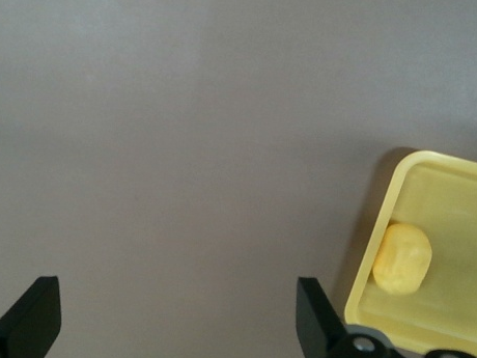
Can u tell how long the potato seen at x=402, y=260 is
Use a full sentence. The estimate for the length of the potato seen at x=402, y=260 is 0.09m.
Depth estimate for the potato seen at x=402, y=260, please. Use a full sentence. In this image, the depth of the potato seen at x=402, y=260 is roughly 0.49m.
